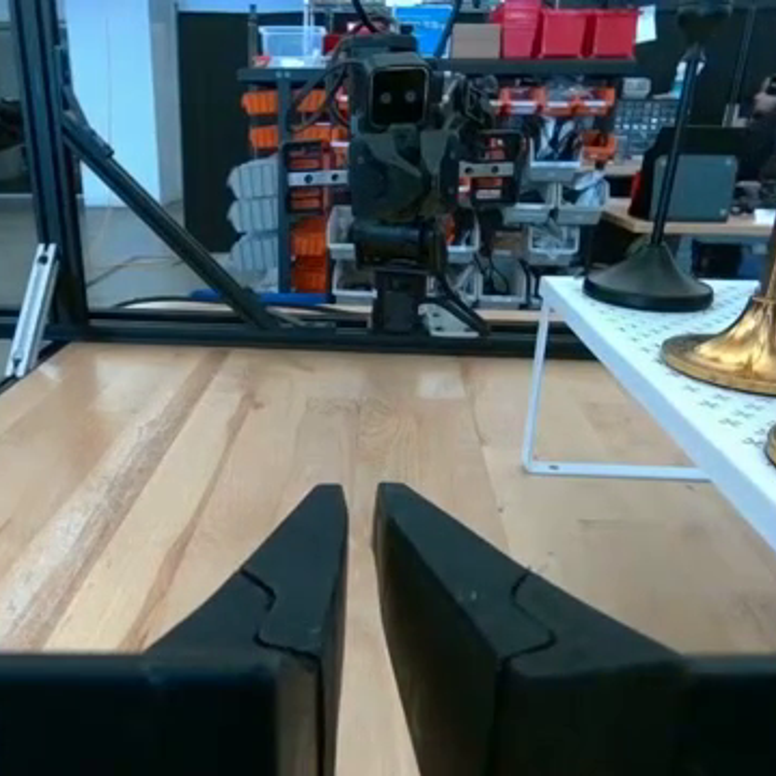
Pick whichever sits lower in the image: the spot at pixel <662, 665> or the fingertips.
the spot at pixel <662, 665>
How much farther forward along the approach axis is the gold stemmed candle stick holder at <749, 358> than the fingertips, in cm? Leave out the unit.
16.3
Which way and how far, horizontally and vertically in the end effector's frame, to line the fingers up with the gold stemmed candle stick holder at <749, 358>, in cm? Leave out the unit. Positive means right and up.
[16.9, -2.7]
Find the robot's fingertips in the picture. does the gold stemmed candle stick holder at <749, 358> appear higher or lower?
higher
